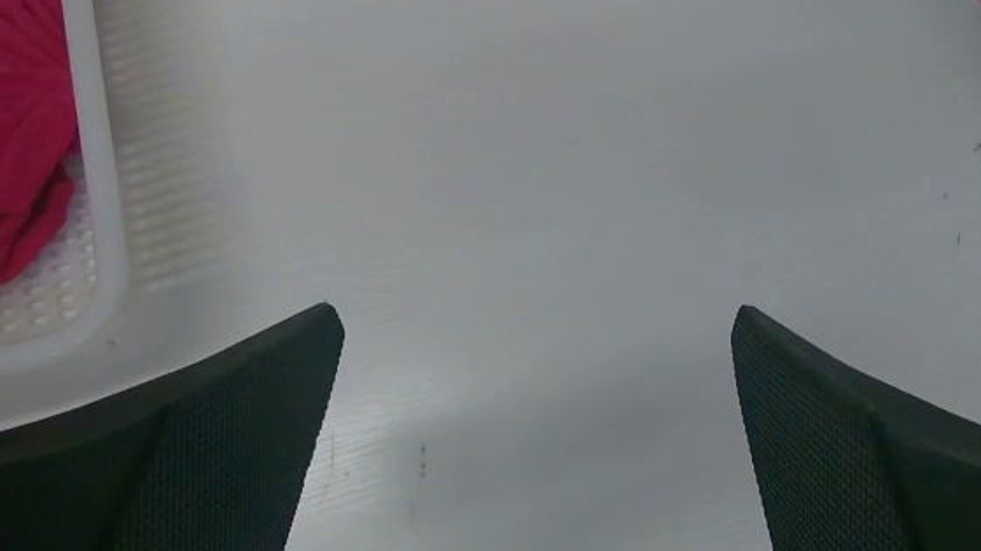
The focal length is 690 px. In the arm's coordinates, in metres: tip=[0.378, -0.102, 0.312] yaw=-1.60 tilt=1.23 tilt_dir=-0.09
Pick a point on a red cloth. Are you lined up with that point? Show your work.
Red cloth: at (37, 91)
Spot straight below the gripper: (468, 422)
Offset right in the picture: about -0.264 m
Offset up in the picture: about 0.177 m
Picture right, in the arm's axes = (cos(yaw), sin(yaw)) = (cos(-1.60), sin(-1.60)) = (-0.029, -1.000)
Picture up, in the arm's axes = (-sin(yaw), cos(yaw)) = (1.000, -0.029)
Move = offset right * picture right + offset up * picture up = -0.264 * (-0.029, -1.000) + 0.177 * (1.000, -0.029) = (0.185, 0.259) m
Target = tip + move = (0.378, -0.102) + (0.185, 0.259) = (0.563, 0.157) m
Length of the move = sqrt(0.185^2 + 0.259^2) = 0.318 m
Lined up (within 0.02 m)? 0.318 >= 0.02, so no
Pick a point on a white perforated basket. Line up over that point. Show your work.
White perforated basket: at (53, 310)
Spot straight below the gripper: (468, 422)
Offset right in the picture: about -0.248 m
Offset up in the picture: about 0.057 m
Picture right, in the arm's axes = (cos(yaw), sin(yaw)) = (cos(-1.60), sin(-1.60)) = (-0.029, -1.000)
Picture up, in the arm's axes = (-sin(yaw), cos(yaw)) = (1.000, -0.029)
Move = offset right * picture right + offset up * picture up = -0.248 * (-0.029, -1.000) + 0.057 * (1.000, -0.029) = (0.064, 0.246) m
Target = tip + move = (0.378, -0.102) + (0.064, 0.246) = (0.442, 0.144) m
Length of the move = sqrt(0.064^2 + 0.246^2) = 0.254 m
Lined up already (within 0.02 m)? 0.254 >= 0.02, so no
